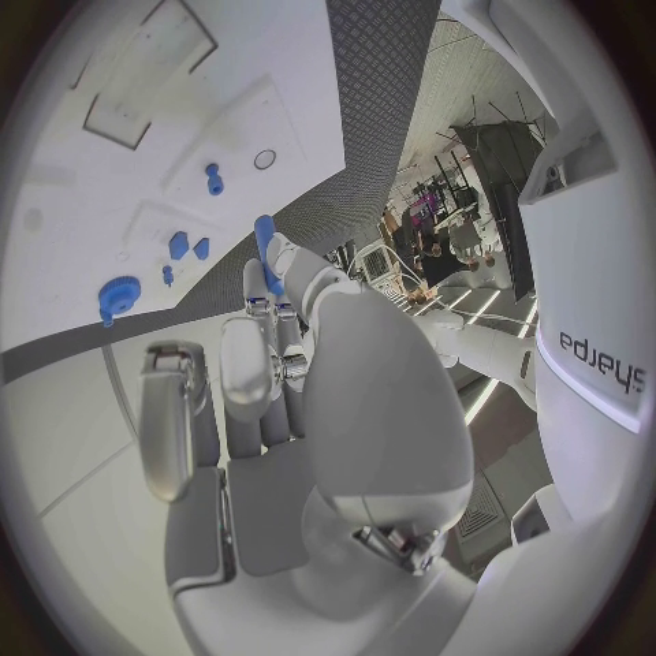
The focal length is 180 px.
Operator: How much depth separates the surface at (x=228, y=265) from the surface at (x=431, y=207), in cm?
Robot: Around 188 cm.
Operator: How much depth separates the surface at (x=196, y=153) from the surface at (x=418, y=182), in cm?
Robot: Around 213 cm.
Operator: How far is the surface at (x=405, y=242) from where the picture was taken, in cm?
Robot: Around 232 cm.
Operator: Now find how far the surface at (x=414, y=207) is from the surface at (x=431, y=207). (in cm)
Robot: Around 34 cm.
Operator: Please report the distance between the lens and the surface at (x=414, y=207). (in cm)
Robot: Around 214 cm.
